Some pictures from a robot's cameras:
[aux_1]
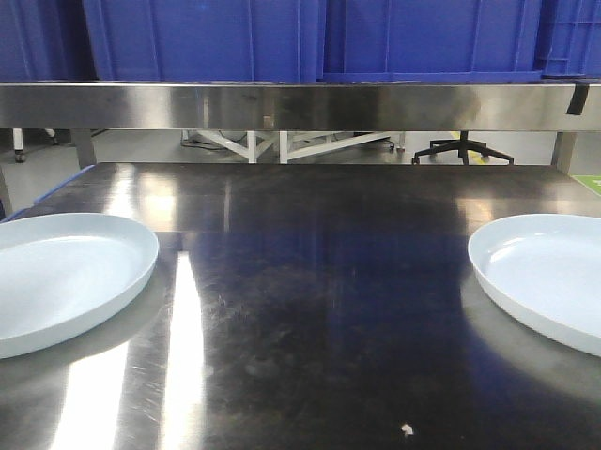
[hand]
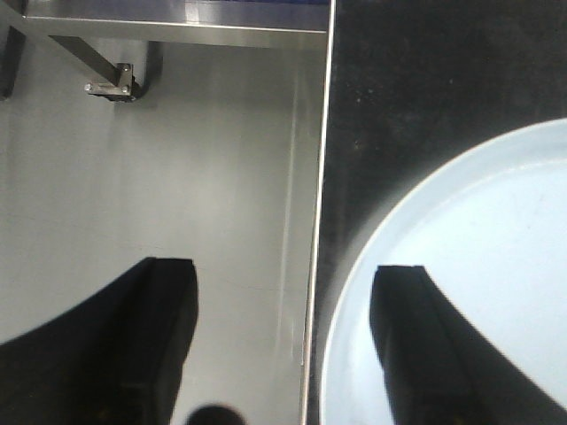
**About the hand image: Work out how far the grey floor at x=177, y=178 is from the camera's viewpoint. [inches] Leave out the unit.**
39.7

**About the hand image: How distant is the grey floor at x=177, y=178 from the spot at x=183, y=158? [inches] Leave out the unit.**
1.9

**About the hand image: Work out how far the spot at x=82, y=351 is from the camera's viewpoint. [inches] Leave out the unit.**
2.9

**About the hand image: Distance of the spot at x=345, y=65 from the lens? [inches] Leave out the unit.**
6.9

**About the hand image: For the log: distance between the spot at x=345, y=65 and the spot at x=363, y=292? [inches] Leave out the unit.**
3.5

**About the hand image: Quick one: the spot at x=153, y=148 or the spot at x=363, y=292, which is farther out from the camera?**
spot at x=153, y=148

